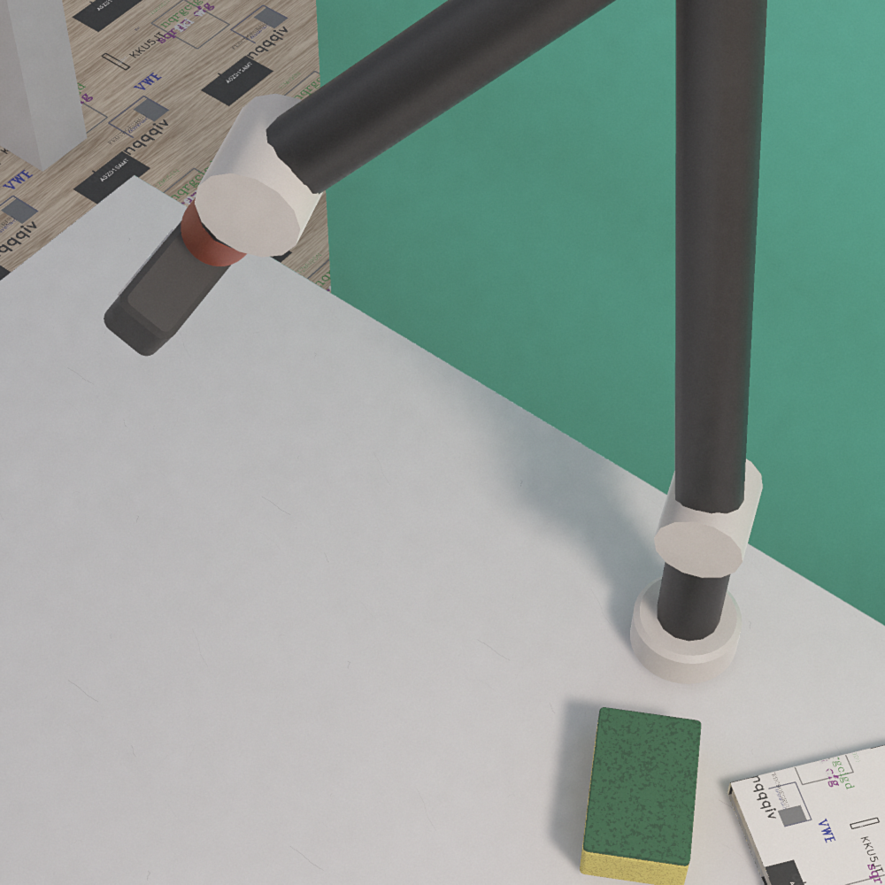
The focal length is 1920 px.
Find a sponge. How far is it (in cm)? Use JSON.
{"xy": [642, 797], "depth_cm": 124.9}
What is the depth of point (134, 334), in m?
1.12
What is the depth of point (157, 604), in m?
1.39
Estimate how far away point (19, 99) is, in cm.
245.4
